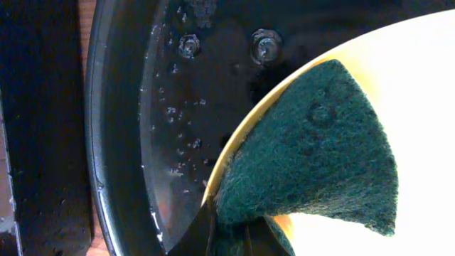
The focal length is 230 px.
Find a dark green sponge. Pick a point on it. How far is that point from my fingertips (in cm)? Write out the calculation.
Where the fingertips would meet: pixel (227, 210), depth ≈ 9.5 cm
Dark green sponge: pixel (311, 166), depth ≈ 8.4 cm
Forward = object depth - fingertip depth = 8.4 - 9.5 = -1.1 cm
Right of the fingertips ≈ 3.1 cm
Down from the fingertips ≈ -2.0 cm
Straight-line distance = sqrt(forward^2 + right^2 + down^2) = sqrt((-1.1)^2 + 3.1^2 + (-2.0)^2) = 3.8 cm
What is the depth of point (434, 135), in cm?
9.0
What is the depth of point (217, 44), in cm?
9.6
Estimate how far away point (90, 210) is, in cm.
12.7
